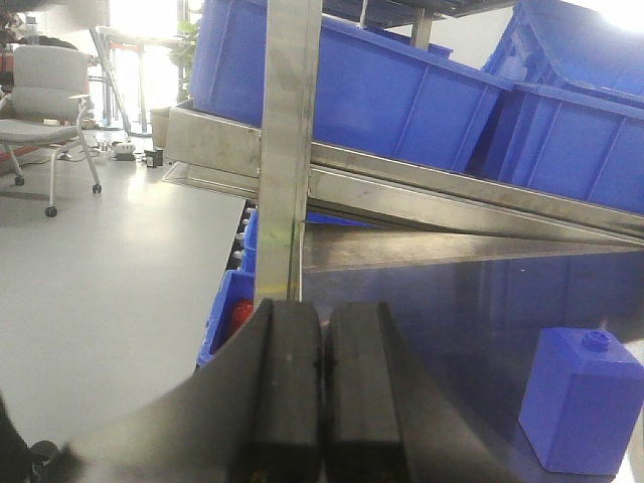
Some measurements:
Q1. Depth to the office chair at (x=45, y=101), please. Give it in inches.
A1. 103.1 inches

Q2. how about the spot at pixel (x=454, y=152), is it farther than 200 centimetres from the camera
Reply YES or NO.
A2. NO

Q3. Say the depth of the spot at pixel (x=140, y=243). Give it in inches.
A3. 87.5 inches

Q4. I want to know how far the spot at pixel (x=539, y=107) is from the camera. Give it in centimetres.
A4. 70.1 centimetres

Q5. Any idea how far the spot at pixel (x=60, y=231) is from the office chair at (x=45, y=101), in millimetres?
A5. 811 millimetres

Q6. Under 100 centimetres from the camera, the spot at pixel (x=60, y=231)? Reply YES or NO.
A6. NO

